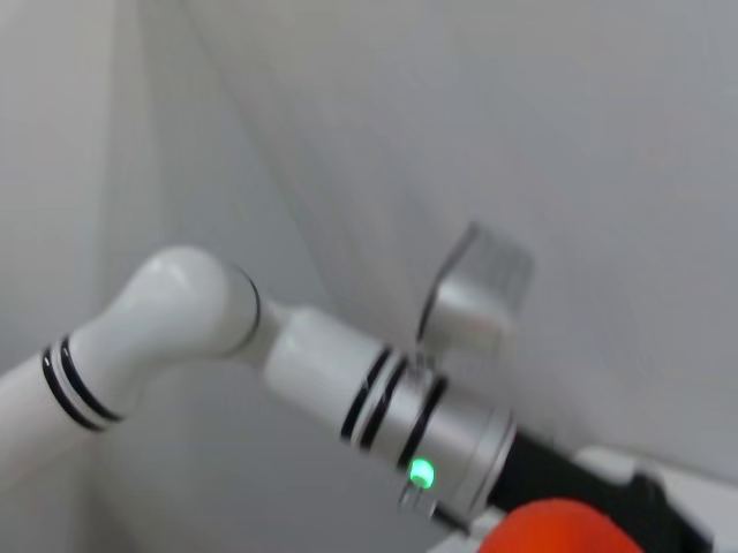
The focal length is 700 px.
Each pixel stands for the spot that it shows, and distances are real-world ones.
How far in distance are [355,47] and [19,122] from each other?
610 mm

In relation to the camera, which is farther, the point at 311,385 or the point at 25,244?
the point at 25,244

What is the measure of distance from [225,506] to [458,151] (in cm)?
85.8

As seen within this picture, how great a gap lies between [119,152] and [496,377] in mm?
688

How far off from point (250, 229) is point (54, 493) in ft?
1.876

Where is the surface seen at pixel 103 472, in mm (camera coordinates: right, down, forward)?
(-472, 337, 1217)

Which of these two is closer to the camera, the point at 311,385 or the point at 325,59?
the point at 311,385

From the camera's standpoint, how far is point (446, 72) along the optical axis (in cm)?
62.6

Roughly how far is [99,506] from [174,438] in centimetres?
18.1

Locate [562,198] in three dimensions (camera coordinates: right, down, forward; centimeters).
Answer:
(15.7, -6.8, 59.5)

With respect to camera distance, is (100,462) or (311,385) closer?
(311,385)

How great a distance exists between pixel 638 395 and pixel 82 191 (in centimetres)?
87.7

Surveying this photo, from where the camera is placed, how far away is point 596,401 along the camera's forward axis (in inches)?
28.20

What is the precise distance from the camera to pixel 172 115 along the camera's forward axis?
1118 millimetres

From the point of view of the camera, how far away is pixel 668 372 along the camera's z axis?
60.8 cm

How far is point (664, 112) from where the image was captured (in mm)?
466

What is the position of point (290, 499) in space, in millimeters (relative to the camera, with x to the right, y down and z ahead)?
(-157, 400, 1268)

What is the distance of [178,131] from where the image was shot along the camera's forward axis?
112.5 centimetres

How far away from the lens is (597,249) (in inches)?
23.37

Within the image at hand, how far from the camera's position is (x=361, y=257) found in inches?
39.95

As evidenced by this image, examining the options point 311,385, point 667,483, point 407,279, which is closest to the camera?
point 311,385

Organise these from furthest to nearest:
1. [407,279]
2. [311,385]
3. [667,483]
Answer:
[407,279], [667,483], [311,385]

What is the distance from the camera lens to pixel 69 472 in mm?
1212
